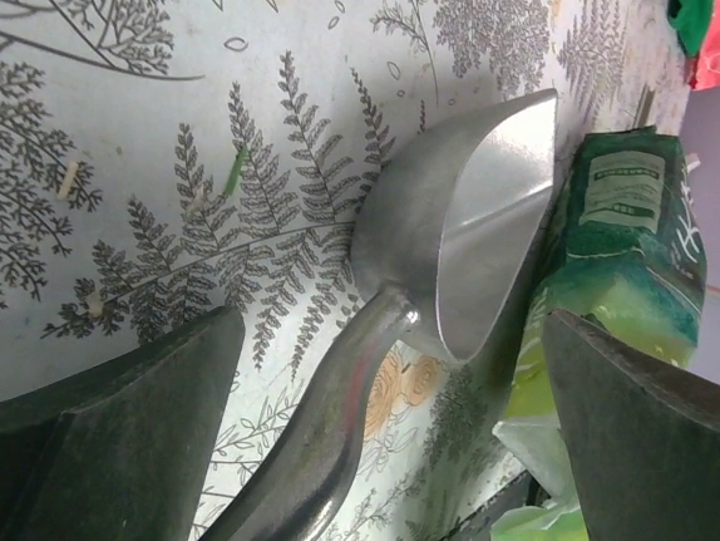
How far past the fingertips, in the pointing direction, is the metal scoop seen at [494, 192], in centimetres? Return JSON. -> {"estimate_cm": 9.1}
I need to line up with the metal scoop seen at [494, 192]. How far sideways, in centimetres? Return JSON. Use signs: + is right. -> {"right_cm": 4.4}
